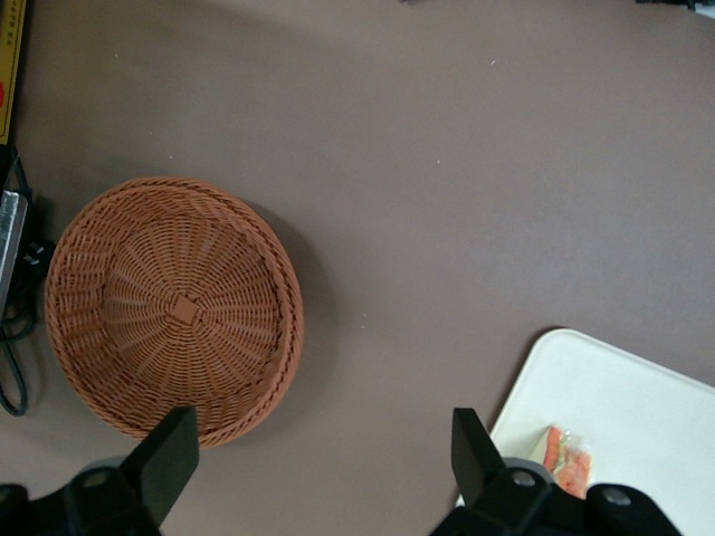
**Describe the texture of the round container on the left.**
It has a woven wicker texture, with strands radiating out from the centre.

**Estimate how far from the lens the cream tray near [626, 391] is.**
45.7 centimetres.

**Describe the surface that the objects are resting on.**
They are resting on a plain, smooth greyish-brown surface with a few small specks.

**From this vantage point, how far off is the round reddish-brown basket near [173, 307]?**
49.5 centimetres.

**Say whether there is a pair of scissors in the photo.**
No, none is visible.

